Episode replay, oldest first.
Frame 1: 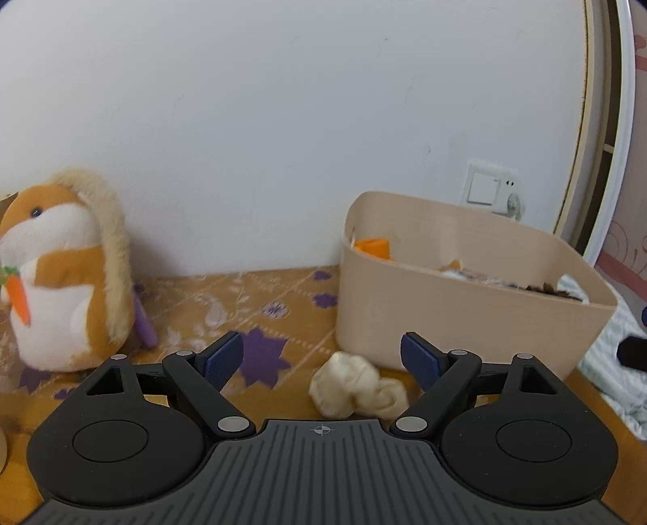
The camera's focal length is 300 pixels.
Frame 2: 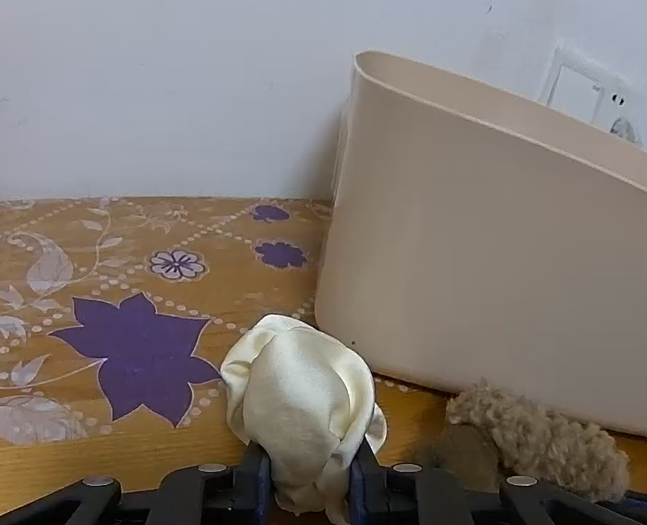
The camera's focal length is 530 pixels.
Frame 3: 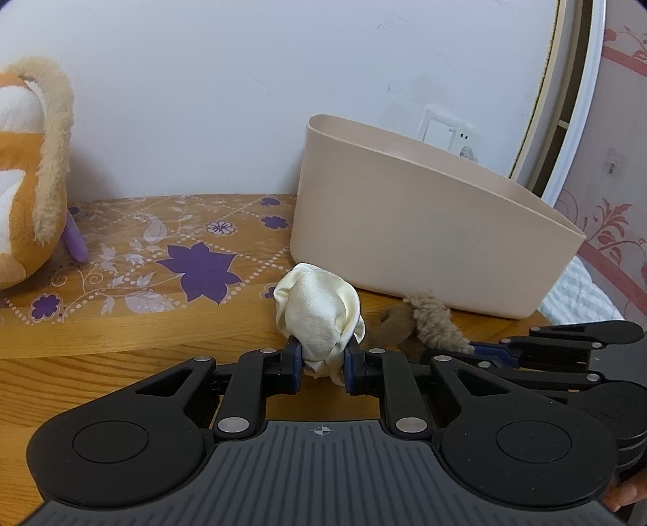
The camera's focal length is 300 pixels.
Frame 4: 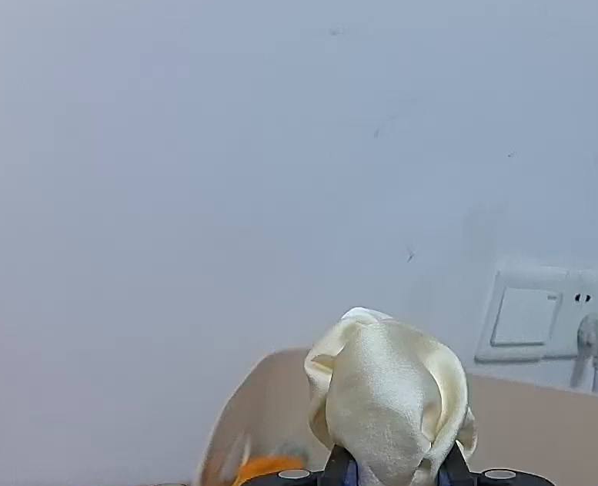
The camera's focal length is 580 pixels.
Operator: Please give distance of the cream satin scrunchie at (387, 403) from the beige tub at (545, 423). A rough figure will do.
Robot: Approx. 30 centimeters.
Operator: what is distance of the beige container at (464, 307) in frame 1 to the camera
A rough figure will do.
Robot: Approx. 20 centimeters.
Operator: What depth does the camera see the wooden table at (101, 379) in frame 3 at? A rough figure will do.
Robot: Approx. 13 centimeters.
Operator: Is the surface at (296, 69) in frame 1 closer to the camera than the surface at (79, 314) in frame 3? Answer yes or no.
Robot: No.
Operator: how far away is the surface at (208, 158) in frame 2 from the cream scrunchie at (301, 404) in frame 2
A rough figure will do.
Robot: Approx. 26 centimeters.
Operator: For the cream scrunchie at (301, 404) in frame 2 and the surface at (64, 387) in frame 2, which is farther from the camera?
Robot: The surface at (64, 387) in frame 2.
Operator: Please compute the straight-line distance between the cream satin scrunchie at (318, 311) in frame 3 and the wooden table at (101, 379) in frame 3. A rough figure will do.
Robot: Approx. 13 centimeters.
